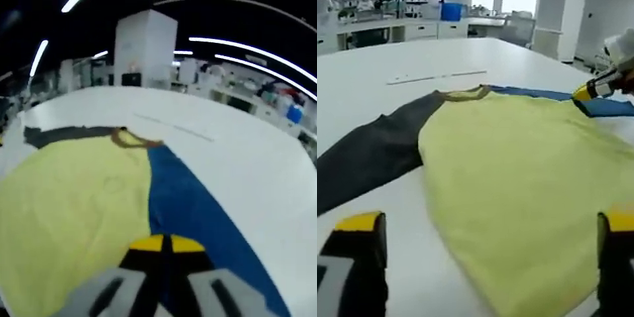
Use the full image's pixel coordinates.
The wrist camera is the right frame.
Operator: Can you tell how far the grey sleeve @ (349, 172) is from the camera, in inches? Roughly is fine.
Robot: 10 inches or so.
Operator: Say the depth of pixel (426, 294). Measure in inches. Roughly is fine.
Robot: Roughly 6 inches.
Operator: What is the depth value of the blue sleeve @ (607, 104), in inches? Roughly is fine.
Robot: The depth is 19 inches.
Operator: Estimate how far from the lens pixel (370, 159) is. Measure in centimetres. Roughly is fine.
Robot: I'd estimate 27 centimetres.
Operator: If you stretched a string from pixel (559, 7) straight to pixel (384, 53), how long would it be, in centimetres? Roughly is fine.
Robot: My estimate is 420 centimetres.
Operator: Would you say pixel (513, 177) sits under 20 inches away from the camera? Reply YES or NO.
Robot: YES
